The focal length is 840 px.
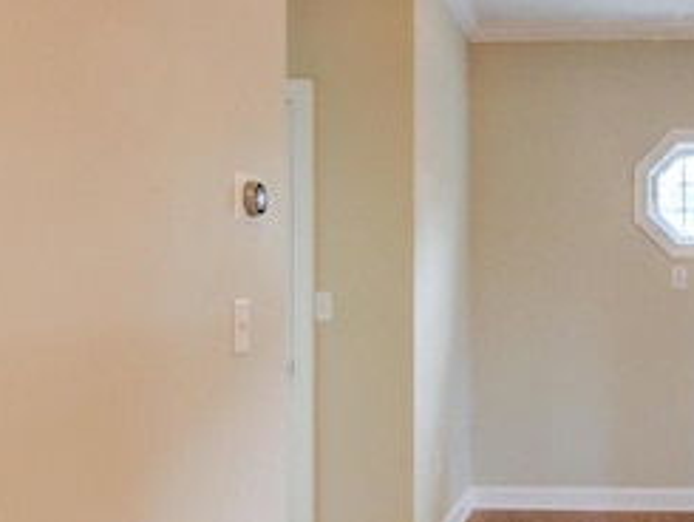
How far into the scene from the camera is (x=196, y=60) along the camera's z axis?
1753mm

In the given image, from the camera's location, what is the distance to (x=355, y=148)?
3375 mm

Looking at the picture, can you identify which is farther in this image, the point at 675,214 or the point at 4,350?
the point at 675,214

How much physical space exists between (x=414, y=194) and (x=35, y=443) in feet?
7.40

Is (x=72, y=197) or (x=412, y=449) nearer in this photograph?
(x=72, y=197)

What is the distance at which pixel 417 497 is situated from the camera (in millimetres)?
3392

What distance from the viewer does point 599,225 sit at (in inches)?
172

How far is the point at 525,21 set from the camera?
172 inches

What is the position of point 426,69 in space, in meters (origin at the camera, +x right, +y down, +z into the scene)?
(0.35, -0.80, 3.56)

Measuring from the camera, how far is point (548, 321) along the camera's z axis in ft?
14.5

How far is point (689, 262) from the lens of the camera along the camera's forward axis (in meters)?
4.24

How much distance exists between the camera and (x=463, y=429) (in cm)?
431

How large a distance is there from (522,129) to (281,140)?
103 inches

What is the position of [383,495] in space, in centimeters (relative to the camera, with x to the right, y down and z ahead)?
(16, 94, 334)

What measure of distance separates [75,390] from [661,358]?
11.7 ft

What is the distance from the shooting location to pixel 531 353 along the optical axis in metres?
4.44

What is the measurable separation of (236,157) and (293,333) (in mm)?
1600

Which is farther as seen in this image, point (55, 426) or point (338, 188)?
point (338, 188)

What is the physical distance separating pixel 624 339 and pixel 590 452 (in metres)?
0.65

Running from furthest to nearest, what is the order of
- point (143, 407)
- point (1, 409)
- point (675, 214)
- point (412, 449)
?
1. point (675, 214)
2. point (412, 449)
3. point (143, 407)
4. point (1, 409)

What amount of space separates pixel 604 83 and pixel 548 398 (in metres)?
1.74

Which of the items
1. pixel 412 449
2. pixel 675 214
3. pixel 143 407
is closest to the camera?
pixel 143 407

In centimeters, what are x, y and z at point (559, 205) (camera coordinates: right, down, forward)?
(116, -30, 442)
